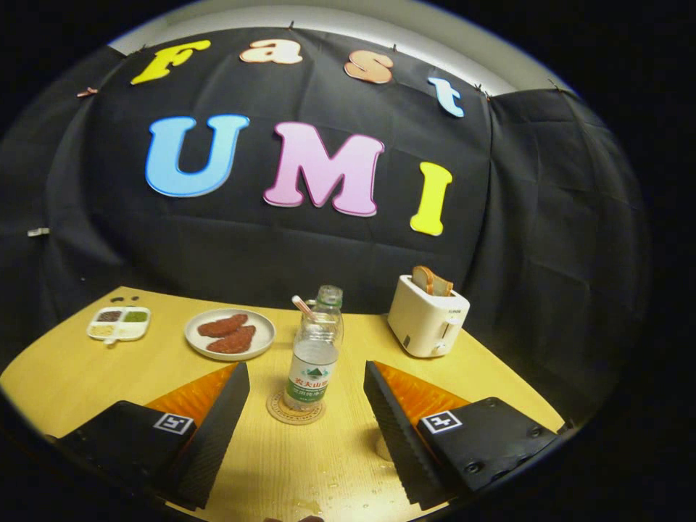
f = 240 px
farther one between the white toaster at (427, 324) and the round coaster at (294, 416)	the white toaster
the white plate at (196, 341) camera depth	14.9 inches
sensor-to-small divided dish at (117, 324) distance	12.3 inches
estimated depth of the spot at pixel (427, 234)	33.4 inches
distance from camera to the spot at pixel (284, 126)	23.0 inches
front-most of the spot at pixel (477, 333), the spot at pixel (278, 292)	the spot at pixel (278, 292)
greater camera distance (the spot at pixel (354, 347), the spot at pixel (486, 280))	the spot at pixel (486, 280)
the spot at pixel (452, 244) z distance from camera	35.8 inches
